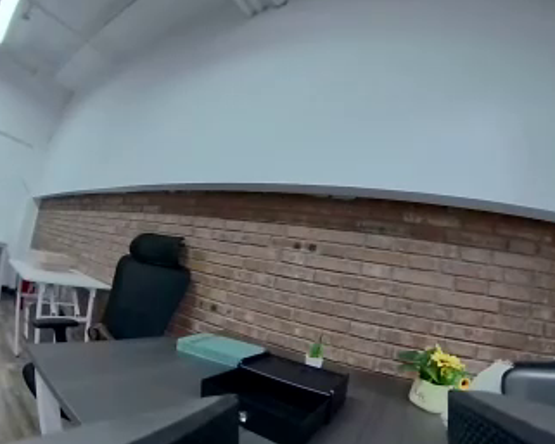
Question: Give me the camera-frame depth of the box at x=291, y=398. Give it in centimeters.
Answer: approx. 50.5 centimeters

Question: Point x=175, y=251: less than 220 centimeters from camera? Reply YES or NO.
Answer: YES

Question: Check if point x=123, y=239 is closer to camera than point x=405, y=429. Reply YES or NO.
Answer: NO

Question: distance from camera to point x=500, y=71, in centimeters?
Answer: approx. 80.4 centimeters

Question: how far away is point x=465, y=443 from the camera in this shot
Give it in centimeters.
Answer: approx. 5.0 centimeters

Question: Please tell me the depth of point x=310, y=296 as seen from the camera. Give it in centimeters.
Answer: approx. 104.6 centimeters

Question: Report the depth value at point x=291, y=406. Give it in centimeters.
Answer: approx. 49.9 centimeters

